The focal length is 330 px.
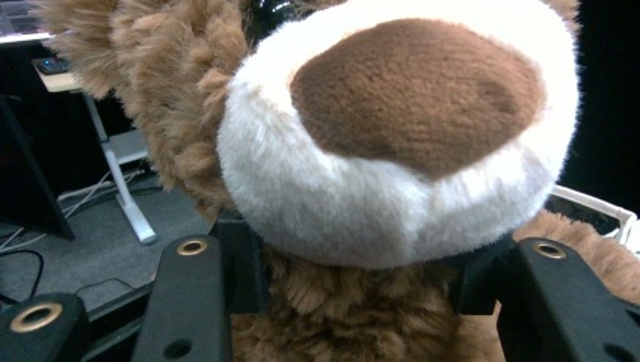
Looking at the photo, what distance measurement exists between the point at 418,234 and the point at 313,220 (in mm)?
19

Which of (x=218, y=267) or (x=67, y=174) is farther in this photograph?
(x=67, y=174)

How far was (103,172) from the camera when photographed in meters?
1.871

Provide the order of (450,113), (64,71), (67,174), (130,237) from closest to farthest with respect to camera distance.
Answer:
(450,113)
(64,71)
(130,237)
(67,174)

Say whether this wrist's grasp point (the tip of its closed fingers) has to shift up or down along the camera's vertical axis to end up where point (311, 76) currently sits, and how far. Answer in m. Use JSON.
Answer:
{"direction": "up", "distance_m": 0.026}

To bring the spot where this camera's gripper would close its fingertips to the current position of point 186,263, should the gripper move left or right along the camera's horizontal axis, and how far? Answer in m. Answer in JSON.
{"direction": "left", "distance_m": 0.037}

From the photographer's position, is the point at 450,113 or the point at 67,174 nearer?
the point at 450,113

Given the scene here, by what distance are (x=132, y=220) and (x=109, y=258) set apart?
21.8 cm

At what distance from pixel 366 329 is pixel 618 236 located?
1.162 ft

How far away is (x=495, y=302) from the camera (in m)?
0.080

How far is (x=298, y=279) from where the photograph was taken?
8.1 centimetres

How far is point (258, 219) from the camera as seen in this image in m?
0.066

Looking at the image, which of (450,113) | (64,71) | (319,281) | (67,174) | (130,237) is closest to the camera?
(450,113)

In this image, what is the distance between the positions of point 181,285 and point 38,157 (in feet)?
7.025

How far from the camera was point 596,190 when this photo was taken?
4.171ft

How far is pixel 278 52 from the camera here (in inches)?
2.43

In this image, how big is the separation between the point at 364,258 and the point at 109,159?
182.1cm

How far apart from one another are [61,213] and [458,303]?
5.282ft

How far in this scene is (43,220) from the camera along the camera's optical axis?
134.6 centimetres

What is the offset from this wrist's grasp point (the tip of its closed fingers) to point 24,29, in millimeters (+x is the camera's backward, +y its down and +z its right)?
(-1090, -570, -1099)

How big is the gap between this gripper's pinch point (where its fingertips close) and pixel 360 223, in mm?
55

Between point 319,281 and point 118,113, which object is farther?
point 118,113

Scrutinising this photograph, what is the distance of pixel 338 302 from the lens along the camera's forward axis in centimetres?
8.0

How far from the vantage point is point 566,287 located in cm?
6.2

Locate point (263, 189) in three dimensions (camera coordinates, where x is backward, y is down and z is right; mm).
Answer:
(-62, 1, -11)

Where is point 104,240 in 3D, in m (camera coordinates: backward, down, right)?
(-1.519, 0.275, -1.005)

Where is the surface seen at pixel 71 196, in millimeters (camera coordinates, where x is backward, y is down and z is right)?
(-1814, 84, -1387)
